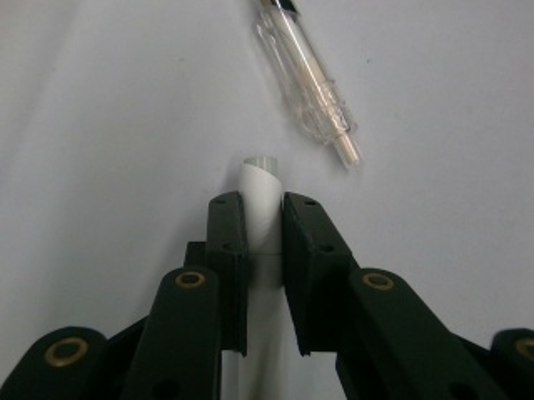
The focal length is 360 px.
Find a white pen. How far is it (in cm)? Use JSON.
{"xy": [317, 104], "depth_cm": 11.8}
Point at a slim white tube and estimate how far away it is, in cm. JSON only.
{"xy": [262, 375], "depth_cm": 8.5}
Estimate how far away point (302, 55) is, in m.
0.119
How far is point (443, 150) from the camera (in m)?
0.124
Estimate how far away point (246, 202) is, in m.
0.093
